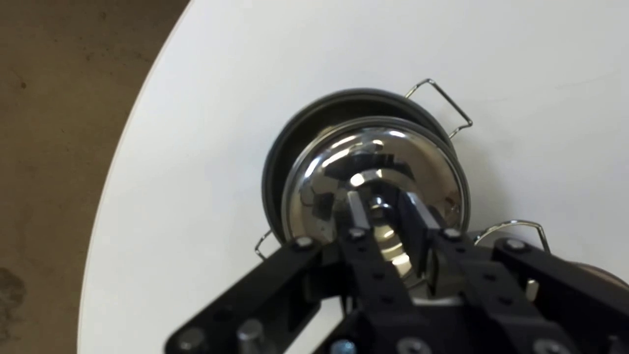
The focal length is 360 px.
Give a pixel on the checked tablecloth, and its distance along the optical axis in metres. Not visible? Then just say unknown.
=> unknown
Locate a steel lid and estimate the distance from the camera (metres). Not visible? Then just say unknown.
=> (x=378, y=162), 0.170 m
